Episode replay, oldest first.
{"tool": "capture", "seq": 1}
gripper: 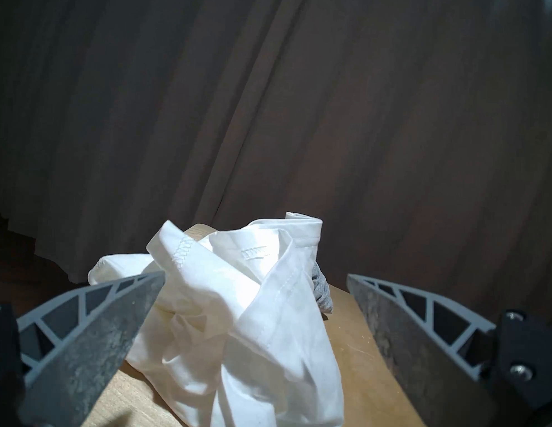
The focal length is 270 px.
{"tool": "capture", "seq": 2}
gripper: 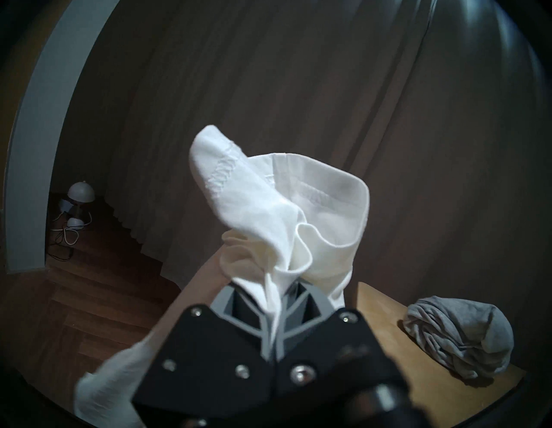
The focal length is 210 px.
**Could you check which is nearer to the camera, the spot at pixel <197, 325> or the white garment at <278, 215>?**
The spot at pixel <197, 325>.

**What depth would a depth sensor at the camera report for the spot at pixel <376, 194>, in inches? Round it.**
32 in.

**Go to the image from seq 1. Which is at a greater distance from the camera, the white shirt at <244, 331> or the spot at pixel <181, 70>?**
The spot at pixel <181, 70>.

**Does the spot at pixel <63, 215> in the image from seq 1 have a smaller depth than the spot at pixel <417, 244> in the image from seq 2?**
No.

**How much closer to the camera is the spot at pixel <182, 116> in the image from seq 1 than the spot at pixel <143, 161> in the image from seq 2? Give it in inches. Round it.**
17 in.

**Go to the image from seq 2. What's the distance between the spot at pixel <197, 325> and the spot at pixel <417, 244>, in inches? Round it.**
36 in.

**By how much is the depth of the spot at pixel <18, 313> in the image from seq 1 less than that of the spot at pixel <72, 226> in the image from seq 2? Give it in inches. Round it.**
13 in.

